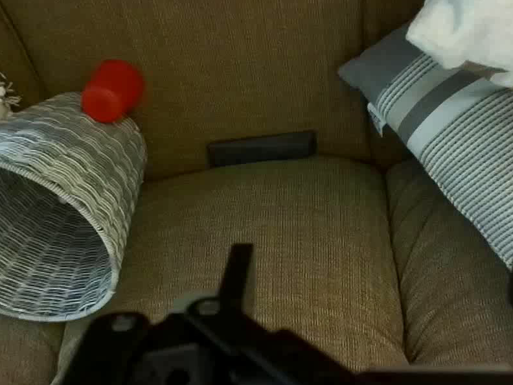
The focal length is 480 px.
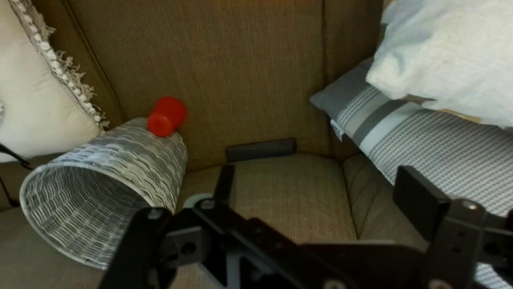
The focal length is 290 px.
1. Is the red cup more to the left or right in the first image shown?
Left
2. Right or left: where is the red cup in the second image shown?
Left
